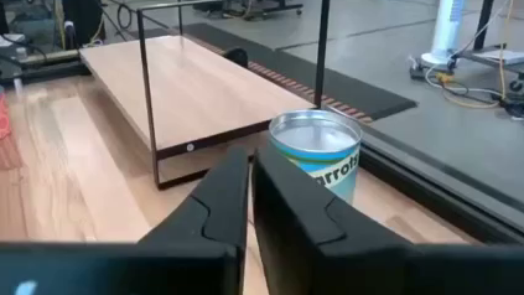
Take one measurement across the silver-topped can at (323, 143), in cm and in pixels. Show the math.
Physical span ≈ 6.7 cm
Endpoints: (282, 114), (357, 166)
Span in the image = √((357 - 282)² + (166 - 114)²) = 91 px
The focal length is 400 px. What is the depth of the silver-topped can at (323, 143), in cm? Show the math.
Depth = focal length × physical span / span in the image = 400 × 6.7 / 91 = 29.5 cm
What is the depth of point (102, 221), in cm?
36.3
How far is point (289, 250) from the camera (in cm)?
7.0
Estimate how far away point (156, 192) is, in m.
0.400
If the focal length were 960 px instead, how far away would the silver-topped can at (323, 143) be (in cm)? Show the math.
Depth = focal length × physical span / span in the image = 960 × 6.7 / 91 = 70.7 cm
